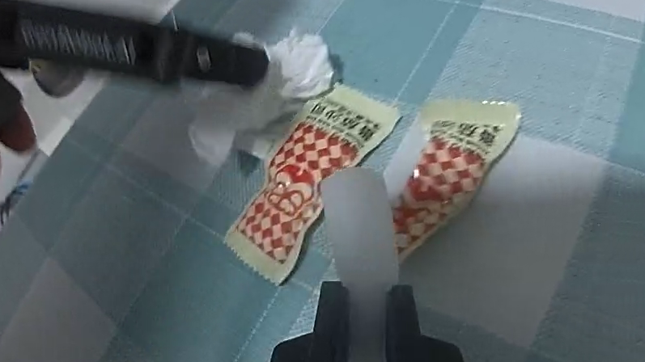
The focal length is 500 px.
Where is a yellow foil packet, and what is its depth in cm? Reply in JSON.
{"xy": [343, 124], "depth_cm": 20.0}
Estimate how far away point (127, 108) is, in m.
0.262
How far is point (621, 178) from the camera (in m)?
0.155
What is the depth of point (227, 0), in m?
0.287
